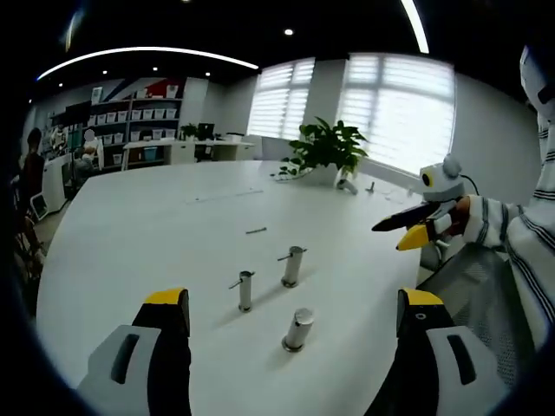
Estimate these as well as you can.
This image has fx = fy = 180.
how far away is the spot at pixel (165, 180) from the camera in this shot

It's about 24.0 inches away.

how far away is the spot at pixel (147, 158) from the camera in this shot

It's about 139.0 inches away.

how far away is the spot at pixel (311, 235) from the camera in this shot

It's about 16.9 inches away.

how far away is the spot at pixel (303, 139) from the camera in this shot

It's about 114.3 inches away.

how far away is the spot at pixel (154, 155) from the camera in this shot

It's about 143.8 inches away.

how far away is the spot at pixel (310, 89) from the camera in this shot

It's about 106.1 inches away.

